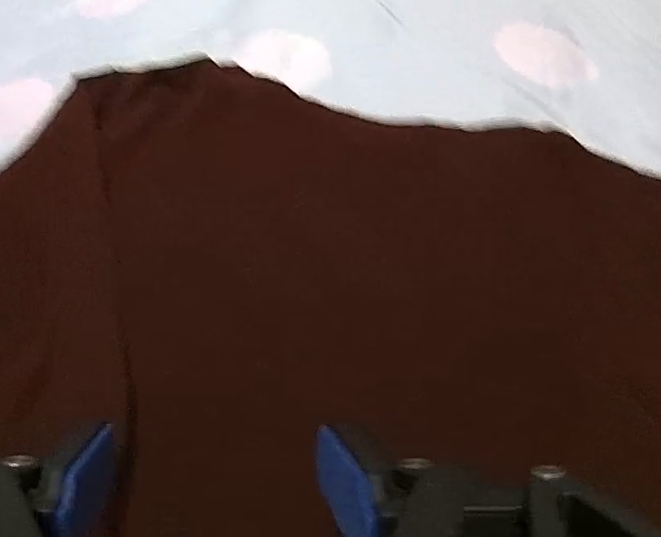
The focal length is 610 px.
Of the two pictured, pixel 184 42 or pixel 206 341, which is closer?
pixel 206 341

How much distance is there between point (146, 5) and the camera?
43.6 centimetres

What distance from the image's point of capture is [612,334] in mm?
240

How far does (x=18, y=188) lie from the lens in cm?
30.7

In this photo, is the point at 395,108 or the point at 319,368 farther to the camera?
the point at 395,108

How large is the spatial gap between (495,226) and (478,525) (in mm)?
212

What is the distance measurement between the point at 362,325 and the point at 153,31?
0.286 metres

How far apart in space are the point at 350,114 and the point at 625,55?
0.212m

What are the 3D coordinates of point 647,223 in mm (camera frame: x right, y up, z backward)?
(153, 22, -264)

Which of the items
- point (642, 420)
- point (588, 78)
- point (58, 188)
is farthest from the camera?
point (588, 78)

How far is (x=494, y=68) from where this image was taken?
36.7cm

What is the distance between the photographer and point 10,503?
0.071 m

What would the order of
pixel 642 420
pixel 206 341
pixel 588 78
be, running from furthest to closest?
pixel 588 78, pixel 206 341, pixel 642 420

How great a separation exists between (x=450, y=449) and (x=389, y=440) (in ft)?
0.079

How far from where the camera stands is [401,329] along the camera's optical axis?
0.839ft

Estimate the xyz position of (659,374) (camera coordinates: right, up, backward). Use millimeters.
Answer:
(140, -42, -227)

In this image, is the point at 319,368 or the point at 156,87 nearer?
the point at 319,368

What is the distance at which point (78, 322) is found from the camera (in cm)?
26.3

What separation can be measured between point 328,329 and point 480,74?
0.674ft

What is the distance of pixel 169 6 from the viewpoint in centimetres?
43.1

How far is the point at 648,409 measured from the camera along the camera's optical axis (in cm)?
22.0

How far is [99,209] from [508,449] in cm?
22.3

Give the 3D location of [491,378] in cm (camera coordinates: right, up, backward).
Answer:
(6.6, -4.3, -23.9)
